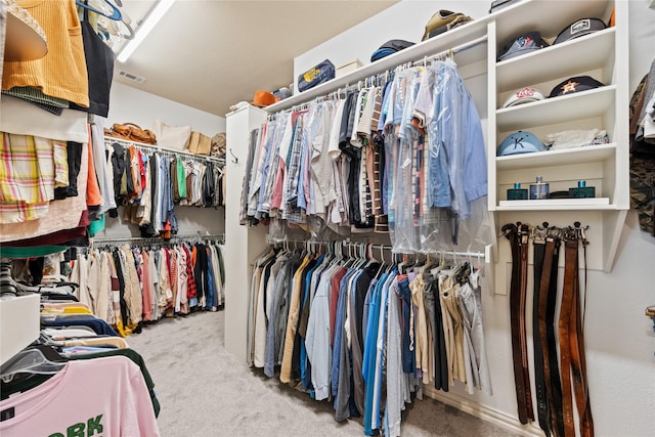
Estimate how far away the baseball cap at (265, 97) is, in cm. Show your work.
Edges: (251, 101), (276, 101)
Actual size ≈ 22.9 cm
Size in the image = 276 - 251 = 25 px
Focal length ≈ 270 px
Depth = focal length · actual size / size in the image = 270 · 22.9 / 25 = 247.3 cm
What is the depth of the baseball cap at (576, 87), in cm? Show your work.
Edges: (548, 96), (604, 84)
Actual size ≈ 25.2 cm
Size in the image = √((604 - 548)² + (96 - 84)²) = 57 px
Depth = focal length · actual size / size in the image = 270 · 25.2 / 57 = 119.4 cm
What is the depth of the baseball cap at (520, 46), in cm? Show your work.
Edges: (497, 59), (548, 43)
Actual size ≈ 25.4 cm
Size in the image = √((548 - 497)² + (59 - 43)²) = 53 px
Depth = focal length · actual size / size in the image = 270 · 25.4 / 53 = 129.4 cm
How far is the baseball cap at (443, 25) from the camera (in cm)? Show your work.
Edges: (421, 40), (471, 18)
Actual size ≈ 29.4 cm
Size in the image = √((471 - 421)² + (40 - 18)²) = 55 px
Depth = focal length · actual size / size in the image = 270 · 29.4 / 55 = 144.3 cm
